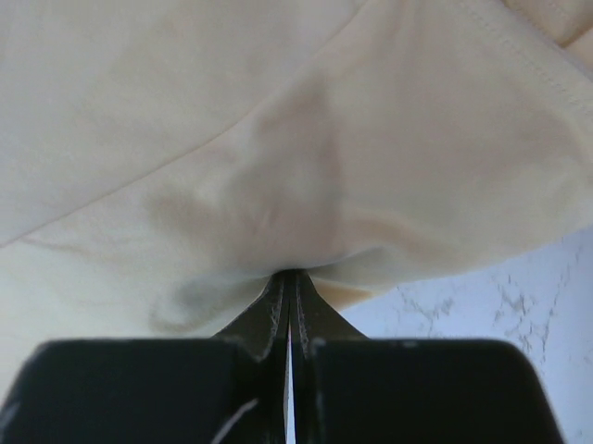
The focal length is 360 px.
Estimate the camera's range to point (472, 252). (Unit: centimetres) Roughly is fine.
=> 15
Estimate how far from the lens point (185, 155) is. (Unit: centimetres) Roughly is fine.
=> 13
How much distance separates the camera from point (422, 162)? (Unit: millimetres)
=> 130
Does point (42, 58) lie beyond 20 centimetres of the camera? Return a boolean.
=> false
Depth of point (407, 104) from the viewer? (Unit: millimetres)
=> 125
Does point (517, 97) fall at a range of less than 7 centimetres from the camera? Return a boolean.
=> false
